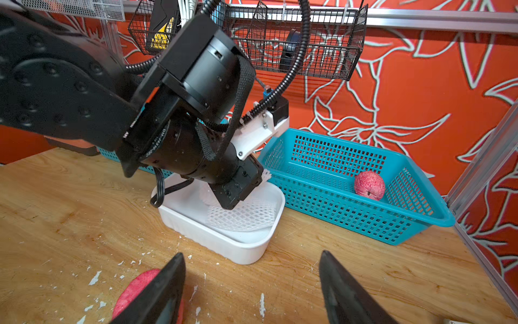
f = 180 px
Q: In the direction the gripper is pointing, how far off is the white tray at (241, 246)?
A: 12.4 cm.
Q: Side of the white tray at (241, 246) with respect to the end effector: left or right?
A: Left.
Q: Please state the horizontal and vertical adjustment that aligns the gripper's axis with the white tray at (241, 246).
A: Left 1.9 cm, down 14.4 cm.
